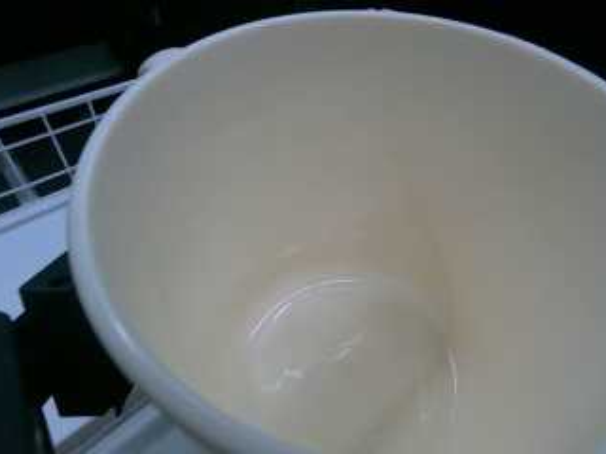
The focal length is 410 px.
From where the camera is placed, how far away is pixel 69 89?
176.4 centimetres

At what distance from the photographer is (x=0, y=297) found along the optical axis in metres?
0.202

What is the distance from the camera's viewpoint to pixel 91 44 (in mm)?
1725

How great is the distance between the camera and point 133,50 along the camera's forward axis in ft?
5.461

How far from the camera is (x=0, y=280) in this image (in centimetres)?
20.9
